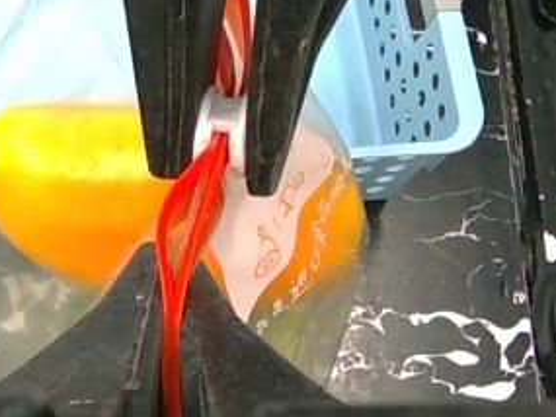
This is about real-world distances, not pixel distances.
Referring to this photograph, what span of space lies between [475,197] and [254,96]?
11.65 inches

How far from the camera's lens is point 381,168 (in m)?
0.332

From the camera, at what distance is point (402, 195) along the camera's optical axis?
15.48 inches

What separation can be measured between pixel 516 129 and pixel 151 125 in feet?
1.060

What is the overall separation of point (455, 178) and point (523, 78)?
0.073m

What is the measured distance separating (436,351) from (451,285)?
0.033 metres

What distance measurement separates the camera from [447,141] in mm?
311

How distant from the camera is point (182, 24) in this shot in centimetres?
11.5

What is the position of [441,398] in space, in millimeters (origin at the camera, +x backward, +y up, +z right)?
(-363, -86, 73)

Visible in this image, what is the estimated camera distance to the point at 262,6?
0.112 meters

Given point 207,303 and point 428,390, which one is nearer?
point 207,303

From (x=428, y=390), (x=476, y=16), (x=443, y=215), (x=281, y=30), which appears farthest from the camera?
(x=476, y=16)

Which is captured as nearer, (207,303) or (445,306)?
(207,303)

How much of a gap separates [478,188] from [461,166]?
1.4cm

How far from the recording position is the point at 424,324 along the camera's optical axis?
0.373 m

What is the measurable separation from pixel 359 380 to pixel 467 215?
101mm

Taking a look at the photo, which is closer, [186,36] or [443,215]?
[186,36]

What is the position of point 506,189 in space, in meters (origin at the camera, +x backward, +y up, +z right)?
(-0.404, 0.010, 0.114)

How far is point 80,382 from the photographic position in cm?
8.4

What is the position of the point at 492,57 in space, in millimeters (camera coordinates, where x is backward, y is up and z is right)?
(-429, 83, 115)

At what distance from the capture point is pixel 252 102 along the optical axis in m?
0.123

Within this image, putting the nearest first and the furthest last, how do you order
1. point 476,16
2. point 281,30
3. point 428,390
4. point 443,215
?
point 281,30
point 428,390
point 443,215
point 476,16

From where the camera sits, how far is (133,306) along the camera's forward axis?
0.112 m
